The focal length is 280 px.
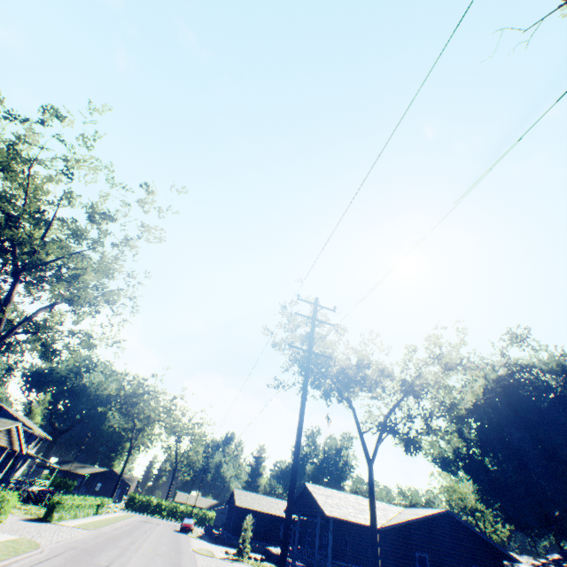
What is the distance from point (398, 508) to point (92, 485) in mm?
80626

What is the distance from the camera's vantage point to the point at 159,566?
58.2ft

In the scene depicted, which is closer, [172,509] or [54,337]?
[54,337]

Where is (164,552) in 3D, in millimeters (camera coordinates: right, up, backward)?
(-9582, -21621, -22797)

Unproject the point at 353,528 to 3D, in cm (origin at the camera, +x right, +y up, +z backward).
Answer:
(654, -2302, -2664)

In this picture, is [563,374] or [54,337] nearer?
[54,337]

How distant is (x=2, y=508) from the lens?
53.1ft

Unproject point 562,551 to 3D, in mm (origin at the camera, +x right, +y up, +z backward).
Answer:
(13613, -13094, -13852)

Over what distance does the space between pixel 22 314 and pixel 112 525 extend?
26188 mm

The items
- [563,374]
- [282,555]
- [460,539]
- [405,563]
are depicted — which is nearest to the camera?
[282,555]

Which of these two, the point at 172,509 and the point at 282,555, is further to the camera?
the point at 172,509

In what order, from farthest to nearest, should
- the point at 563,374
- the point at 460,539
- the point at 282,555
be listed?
the point at 563,374 → the point at 460,539 → the point at 282,555

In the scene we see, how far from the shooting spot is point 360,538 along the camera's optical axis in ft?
82.8

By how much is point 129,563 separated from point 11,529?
873cm

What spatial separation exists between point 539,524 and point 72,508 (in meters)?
47.9

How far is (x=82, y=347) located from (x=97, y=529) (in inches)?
686

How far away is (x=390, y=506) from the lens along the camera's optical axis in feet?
88.8

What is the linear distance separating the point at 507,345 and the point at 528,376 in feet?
14.0

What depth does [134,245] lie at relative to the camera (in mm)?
18812

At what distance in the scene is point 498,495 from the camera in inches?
1249

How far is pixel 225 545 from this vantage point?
1494 inches

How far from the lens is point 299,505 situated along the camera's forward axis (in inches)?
1094

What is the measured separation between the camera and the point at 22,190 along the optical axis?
20.1 m
